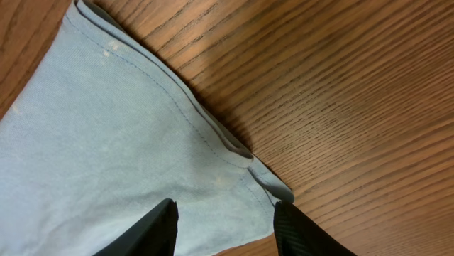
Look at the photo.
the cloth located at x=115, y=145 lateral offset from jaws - left by 8.5 centimeters
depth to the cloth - 17.9 centimeters
